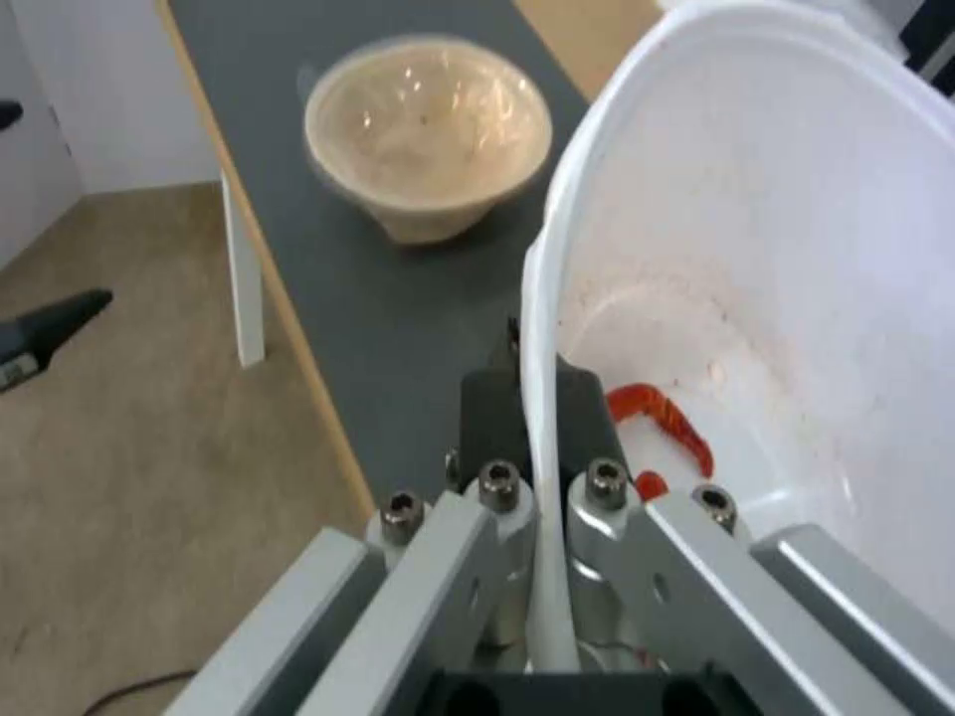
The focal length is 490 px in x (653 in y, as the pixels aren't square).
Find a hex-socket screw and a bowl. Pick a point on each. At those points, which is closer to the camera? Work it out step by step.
Hex-socket screw: at (608, 480), depth ≈ 9.5 cm
Bowl: at (426, 127), depth ≈ 42.6 cm
Compare the depths: 9.5 < 42.6
Closer: hex-socket screw
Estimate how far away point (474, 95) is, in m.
0.437
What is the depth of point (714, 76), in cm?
16.3
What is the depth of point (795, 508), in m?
0.201
